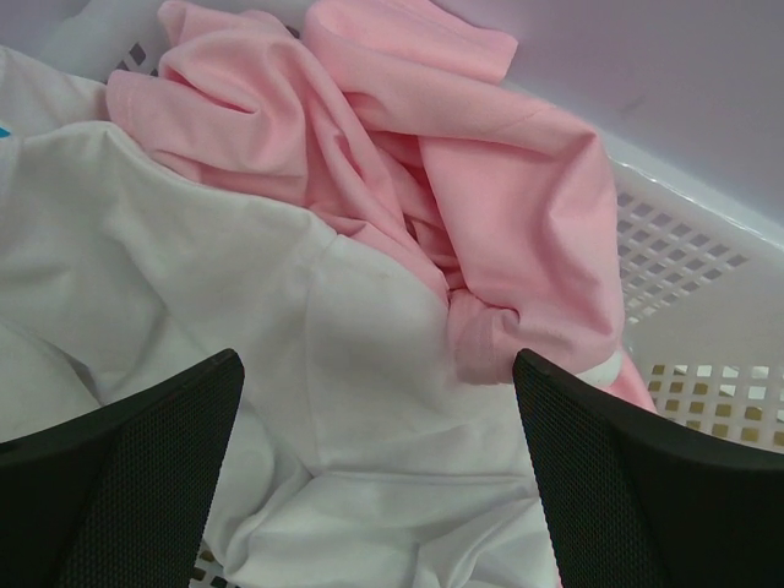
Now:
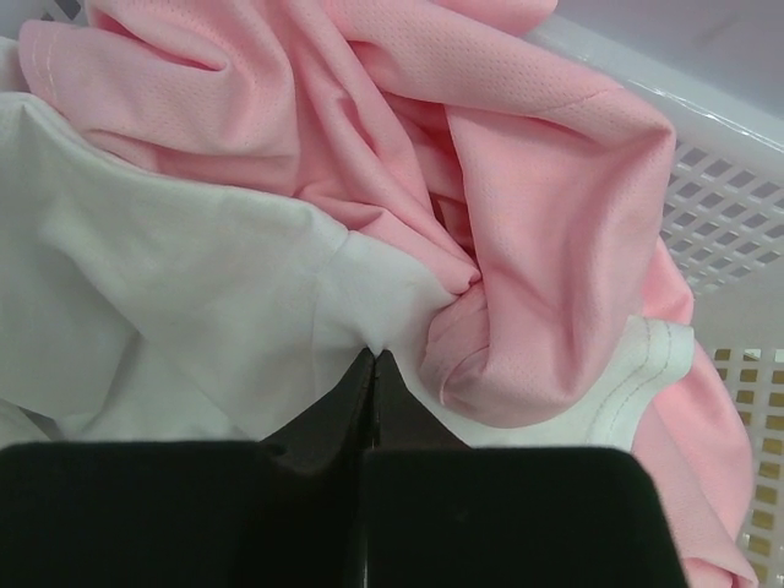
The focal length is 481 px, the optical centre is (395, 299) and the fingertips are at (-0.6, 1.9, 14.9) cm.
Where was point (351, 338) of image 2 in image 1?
[337, 320]
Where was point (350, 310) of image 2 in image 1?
[336, 296]
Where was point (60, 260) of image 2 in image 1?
[115, 247]
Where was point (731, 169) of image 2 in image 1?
[653, 211]
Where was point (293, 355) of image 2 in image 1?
[291, 333]
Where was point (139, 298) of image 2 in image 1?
[174, 279]
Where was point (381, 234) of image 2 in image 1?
[365, 240]
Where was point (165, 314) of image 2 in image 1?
[191, 294]
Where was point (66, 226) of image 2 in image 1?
[122, 220]
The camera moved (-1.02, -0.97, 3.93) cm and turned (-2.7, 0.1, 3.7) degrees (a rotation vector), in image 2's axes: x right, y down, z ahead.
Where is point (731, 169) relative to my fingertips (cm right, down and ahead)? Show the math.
Same point in image 1: (653, 211)
Lens distortion: small
Without the rotation = (653, 211) rotated by (2.7, -0.1, -3.7) degrees = (648, 171)
Shift in x = 648 - 731 = -83 px
Pixels from centre = 648 - 395 = 253 px
Depth = (focal length · move right - pixels from centre · move ahead) / shift = (481 · (-1.02) - 253 · 3.93) / (-83) = (-490.62 - 994.29) / (-83) = -1484.91 / (-83) = 17.9 cm
Right of the camera ≈ 12.7 cm
Down from the camera ≈ -4.9 cm
From the fingertips = (right, down, depth) - fingertips = (12.7, -4.9, 17.9) - (-0.6, 1.9, 14.9) = (13.3, -6.8, 3.0) cm
Between the fingers? no
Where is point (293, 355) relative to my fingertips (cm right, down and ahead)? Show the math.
Same point in image 1: (291, 333)
Lens distortion: small
Without the rotation = (291, 333) rotated by (2.7, -0.1, -3.7) degrees = (292, 317)
Shift in y = 317 - 355 = -38 px
Pixels from centre = 317 - 299 = 18 px
Depth = (focal length · move down - pixels from centre · move ahead) / shift = (481 · (-0.97) - 18 · 3.93) / (-38) = (-466.57 - 70.74) / (-38) = -537.31 / (-38) = 14.1 cm
Right of the camera = (x - centre x) · depth / focal length = (293 - 395) · 14.1 / 481 = -3.0 cm
Down from the camera = (y - centre y) · depth / focal length = (355 - 299) · 14.1 / 481 = 1.6 cm
From the fingertips = (right, down, depth) - fingertips = (-3.0, 1.6, 14.1) - (-0.6, 1.9, 14.9) = (-2.4, -0.3, -0.8) cm
Between the fingers? maybe
